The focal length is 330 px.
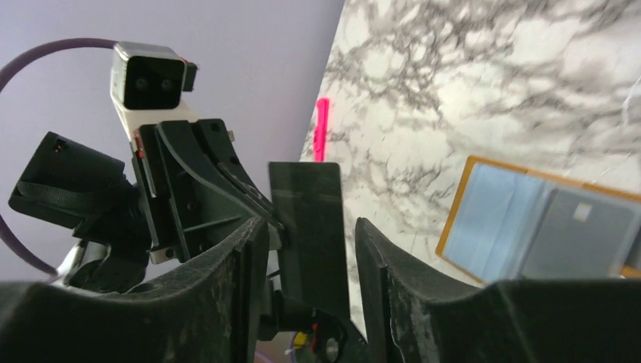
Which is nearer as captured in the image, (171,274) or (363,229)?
(171,274)

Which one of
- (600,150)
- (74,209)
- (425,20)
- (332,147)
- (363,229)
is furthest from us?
(332,147)

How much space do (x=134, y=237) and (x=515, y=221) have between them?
13.08 inches

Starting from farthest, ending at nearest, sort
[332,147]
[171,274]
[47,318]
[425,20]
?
[332,147] → [425,20] → [171,274] → [47,318]

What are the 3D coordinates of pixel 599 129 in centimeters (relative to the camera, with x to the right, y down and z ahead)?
(19.3, -3.7, 22.5)

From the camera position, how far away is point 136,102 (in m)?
0.234

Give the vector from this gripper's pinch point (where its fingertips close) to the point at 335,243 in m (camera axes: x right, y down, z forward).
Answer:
(0.012, 0.012, 0.021)

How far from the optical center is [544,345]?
3.0 centimetres

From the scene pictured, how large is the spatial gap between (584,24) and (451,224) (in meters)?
0.191

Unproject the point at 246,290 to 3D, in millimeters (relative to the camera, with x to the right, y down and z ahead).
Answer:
(-25, 35, 108)

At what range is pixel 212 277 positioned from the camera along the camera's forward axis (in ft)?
0.265

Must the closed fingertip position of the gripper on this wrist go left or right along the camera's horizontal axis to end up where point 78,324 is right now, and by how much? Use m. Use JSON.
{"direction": "left", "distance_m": 0.025}

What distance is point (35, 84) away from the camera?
0.537 m

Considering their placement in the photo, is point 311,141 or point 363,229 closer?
point 363,229

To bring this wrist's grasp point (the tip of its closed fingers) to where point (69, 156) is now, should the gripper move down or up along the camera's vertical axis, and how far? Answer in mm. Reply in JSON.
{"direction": "up", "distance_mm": 39}

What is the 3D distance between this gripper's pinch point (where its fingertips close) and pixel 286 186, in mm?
43

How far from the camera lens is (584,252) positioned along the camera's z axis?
0.209 metres

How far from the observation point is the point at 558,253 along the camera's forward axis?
0.730ft

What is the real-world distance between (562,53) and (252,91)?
0.542m

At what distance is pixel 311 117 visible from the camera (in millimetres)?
736

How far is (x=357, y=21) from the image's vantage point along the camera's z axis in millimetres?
586

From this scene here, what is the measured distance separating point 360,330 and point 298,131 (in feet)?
1.478

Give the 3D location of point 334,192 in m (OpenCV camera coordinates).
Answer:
(0.006, 0.005, 0.164)

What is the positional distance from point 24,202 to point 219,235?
0.169m

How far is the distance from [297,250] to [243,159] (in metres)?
0.550

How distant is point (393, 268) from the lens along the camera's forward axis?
0.086m
